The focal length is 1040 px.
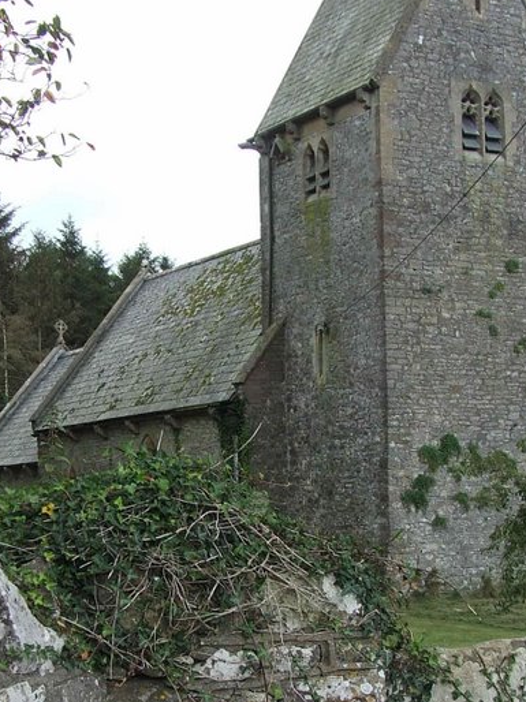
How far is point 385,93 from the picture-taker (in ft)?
64.3

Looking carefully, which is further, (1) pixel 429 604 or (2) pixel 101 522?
(1) pixel 429 604

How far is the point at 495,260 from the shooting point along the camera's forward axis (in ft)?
65.3

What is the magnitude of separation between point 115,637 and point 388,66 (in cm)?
1762

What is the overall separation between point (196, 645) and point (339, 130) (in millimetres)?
17860

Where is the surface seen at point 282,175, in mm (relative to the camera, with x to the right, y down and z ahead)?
(415, -3625, 22251)

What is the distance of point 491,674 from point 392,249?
15.2m

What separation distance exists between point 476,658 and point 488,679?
101 mm

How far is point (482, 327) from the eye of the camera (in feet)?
64.0

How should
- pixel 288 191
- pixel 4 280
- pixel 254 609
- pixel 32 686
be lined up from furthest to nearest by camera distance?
pixel 4 280 → pixel 288 191 → pixel 254 609 → pixel 32 686

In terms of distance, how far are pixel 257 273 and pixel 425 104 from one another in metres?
7.09

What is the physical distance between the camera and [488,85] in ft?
67.4

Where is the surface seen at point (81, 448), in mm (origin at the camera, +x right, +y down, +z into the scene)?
(-4683, 2539, 27099)

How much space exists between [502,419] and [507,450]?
57 centimetres

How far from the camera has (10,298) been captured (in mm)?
54445

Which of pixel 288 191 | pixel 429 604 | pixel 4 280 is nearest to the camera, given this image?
pixel 429 604

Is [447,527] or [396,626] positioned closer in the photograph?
[396,626]

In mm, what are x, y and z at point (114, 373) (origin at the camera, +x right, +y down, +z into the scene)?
(-3937, 624, 28000)

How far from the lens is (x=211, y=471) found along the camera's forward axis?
417 cm

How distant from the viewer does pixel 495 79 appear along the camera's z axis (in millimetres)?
20609

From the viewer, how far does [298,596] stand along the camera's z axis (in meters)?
3.86

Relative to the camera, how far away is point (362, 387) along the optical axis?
19169 mm

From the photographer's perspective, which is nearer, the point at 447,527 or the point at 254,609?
the point at 254,609
